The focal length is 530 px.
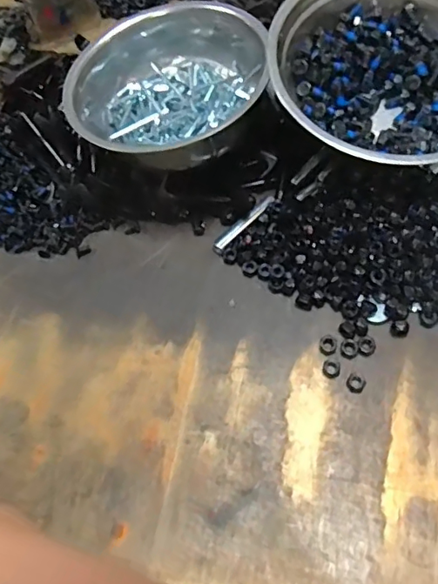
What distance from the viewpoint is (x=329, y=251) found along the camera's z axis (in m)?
0.516

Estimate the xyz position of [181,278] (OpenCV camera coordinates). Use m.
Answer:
(-0.039, -0.016, 0.562)

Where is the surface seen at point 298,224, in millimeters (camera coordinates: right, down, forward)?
(84, -72, 550)

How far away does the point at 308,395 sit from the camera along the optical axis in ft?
1.621

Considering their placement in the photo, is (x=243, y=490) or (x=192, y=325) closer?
(x=243, y=490)

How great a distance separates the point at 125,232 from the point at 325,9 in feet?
1.105

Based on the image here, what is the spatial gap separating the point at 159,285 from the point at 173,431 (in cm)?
14.6

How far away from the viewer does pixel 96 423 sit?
50.7 centimetres

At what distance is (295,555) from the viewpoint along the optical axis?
0.440 metres

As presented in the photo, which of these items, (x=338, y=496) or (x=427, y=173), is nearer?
(x=338, y=496)

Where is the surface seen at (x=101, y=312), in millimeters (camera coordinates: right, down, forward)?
(-120, 20, 557)

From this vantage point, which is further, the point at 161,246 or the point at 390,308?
the point at 161,246

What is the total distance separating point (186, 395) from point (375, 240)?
23.3 cm

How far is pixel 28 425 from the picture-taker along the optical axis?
51.2 centimetres

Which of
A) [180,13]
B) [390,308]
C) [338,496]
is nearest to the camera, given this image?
[338,496]

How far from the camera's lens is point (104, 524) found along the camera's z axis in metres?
0.472

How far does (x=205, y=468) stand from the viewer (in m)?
0.479

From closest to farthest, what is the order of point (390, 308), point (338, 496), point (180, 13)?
1. point (338, 496)
2. point (390, 308)
3. point (180, 13)

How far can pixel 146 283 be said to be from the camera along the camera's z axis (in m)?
0.564

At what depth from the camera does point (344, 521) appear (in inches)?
17.62

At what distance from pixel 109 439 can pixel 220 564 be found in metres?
0.140

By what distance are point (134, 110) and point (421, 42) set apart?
1.097ft

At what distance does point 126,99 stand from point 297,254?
0.897 ft
